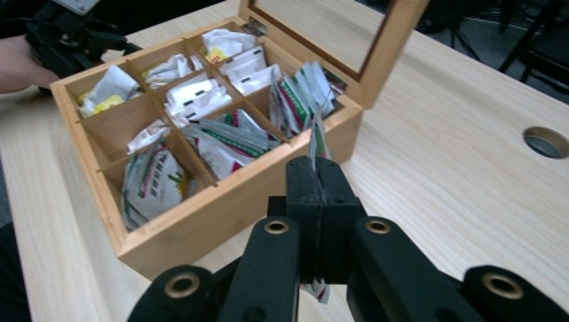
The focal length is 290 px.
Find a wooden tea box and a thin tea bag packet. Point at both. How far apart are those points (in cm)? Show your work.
Wooden tea box: at (238, 195), depth ~ 23.2 cm
Thin tea bag packet: at (226, 43), depth ~ 34.8 cm
Difference across the image ~ 17.1 cm
Depth difference = 34.8 - 23.2 = 11.6 cm
Straight-line distance = sqrt(difference across the image**2 + depth difference**2) = sqrt(17.1**2 + 11.6**2) = 20.7 cm
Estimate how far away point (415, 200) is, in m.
0.29
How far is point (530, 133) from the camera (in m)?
0.36
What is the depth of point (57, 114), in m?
0.38
